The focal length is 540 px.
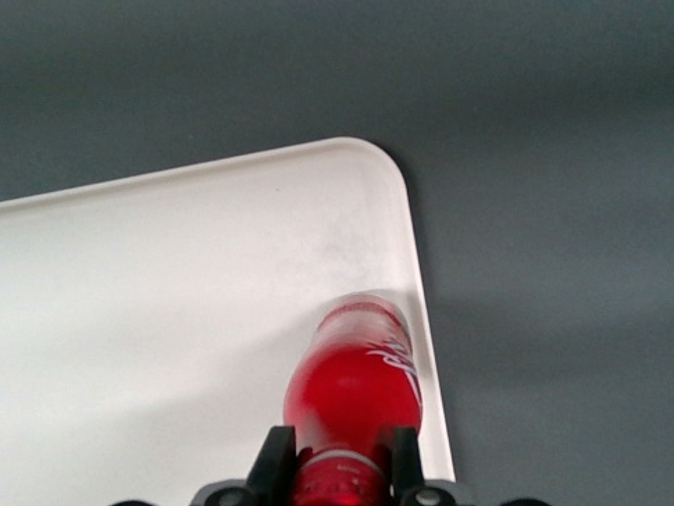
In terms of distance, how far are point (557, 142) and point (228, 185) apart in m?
0.186

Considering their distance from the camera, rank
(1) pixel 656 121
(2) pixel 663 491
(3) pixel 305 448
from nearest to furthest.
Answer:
(3) pixel 305 448 < (1) pixel 656 121 < (2) pixel 663 491

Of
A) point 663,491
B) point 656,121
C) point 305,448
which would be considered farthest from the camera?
point 663,491

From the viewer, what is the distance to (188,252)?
315 mm

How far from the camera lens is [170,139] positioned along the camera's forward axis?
0.310 m

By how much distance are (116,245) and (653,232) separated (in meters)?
0.309

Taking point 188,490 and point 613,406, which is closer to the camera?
point 613,406

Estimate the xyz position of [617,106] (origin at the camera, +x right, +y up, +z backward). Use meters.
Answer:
(0.155, 0.081, -0.288)

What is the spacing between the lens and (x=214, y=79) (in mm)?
305

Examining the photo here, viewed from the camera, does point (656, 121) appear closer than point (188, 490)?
Yes

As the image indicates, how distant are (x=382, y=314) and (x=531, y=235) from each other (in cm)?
10.0

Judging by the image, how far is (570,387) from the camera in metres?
0.306

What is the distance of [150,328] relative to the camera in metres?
0.322

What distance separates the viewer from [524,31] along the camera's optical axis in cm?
28.9

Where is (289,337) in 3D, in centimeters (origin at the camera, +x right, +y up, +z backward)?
(-2.7, -4.9, -31.5)

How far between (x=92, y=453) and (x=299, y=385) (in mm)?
213

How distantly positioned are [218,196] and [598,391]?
24.9cm

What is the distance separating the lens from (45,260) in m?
0.323

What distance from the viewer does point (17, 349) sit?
331mm

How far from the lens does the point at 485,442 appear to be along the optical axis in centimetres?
31.4

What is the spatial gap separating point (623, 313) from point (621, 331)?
11 millimetres

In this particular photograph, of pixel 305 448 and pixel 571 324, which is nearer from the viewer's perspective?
pixel 305 448

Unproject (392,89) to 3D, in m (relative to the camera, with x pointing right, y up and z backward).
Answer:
(0.031, 0.090, -0.297)
